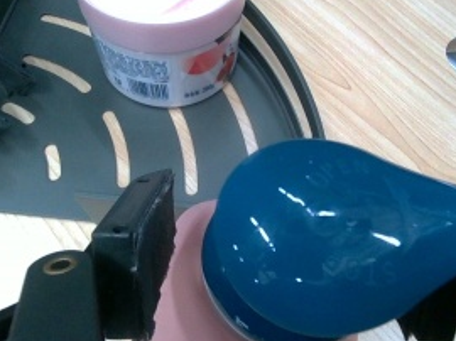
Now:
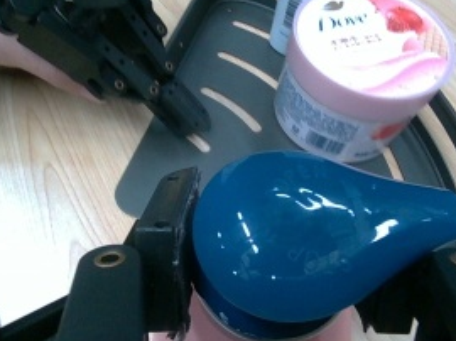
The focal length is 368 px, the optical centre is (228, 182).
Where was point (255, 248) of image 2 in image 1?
moved
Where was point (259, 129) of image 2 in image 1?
[88, 89]
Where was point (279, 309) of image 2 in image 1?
on the gripper
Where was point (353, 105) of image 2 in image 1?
[144, 38]
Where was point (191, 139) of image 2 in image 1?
[9, 111]
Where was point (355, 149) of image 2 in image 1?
[180, 89]
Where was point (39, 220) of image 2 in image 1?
out of view
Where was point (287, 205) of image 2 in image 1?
moved
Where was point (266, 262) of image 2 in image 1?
moved
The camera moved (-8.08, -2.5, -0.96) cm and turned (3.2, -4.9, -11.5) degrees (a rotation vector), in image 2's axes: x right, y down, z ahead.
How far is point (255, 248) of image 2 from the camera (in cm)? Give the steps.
Same point in image 1: it moved, so can't triangulate
Estimated depth ≈ 7.3 cm
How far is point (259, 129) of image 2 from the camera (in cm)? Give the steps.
Same point in image 1: (88, 89)
Lens distortion: small
Without the rotation = (88, 89) rotated by (-3.2, 4.9, 11.5) degrees = (143, 91)
Shift in x = 143 - 259 = -116 px
Pixels from centre = 143 - 228 = -85 px
Depth = (focal length × move right - pixels from centre × move ahead) / shift = (368 × (-8.08) - (-85) × (-0.96)) / (-116) = (-2973.44 - 81.6) / (-116) = -3055.04 / (-116) = 26.3 cm
